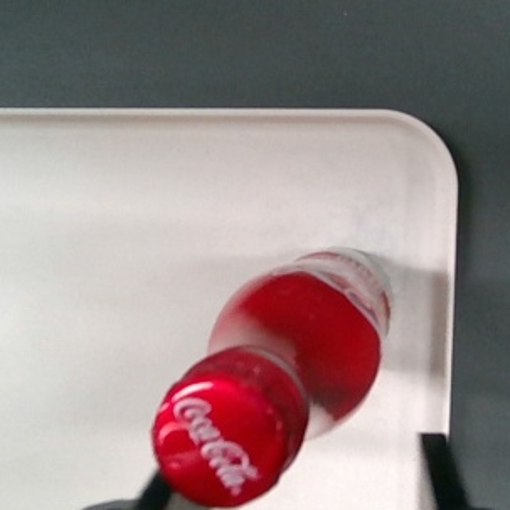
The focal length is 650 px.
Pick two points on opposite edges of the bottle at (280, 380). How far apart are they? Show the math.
Physical size ≈ 4.4 cm
Edge pixels: (217, 317), (328, 428)
Size in pixels = √((328 − 217)² + (428 − 317)²) = 157 px
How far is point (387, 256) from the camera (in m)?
0.302
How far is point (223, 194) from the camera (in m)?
0.307
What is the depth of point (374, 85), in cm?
29.7
